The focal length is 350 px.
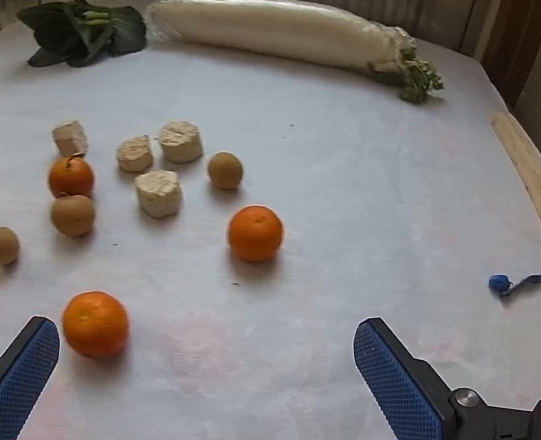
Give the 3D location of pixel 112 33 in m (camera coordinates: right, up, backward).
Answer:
(-0.178, 0.225, -0.347)

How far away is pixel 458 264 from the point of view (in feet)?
0.740

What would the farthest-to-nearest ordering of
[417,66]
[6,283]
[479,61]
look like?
[479,61]
[417,66]
[6,283]

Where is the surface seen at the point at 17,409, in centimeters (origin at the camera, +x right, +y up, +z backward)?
(-6.2, -5.0, -6.4)

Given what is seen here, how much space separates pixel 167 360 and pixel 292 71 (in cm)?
31.4

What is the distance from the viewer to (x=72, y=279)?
7.08 inches

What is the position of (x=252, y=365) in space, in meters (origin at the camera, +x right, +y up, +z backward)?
(-0.007, -0.073, -0.167)

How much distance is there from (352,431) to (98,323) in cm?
13.4

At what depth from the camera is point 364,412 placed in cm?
15.8

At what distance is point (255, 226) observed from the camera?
19.3 cm

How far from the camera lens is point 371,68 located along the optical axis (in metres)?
0.364

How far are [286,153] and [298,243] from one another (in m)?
0.085

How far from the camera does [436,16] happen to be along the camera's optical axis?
1.656 feet

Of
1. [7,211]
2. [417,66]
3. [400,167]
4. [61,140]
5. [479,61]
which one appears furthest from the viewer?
[479,61]

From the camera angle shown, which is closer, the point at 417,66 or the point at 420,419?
the point at 420,419

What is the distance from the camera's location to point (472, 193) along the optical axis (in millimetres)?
276

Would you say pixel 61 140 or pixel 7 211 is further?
pixel 61 140

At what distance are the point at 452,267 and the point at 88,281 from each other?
0.236 metres

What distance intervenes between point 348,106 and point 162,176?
0.659 ft

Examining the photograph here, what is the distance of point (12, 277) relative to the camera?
0.171 meters

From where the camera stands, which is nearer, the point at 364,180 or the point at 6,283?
the point at 6,283

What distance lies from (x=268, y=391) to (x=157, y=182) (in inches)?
5.52

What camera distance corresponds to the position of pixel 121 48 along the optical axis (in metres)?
0.356
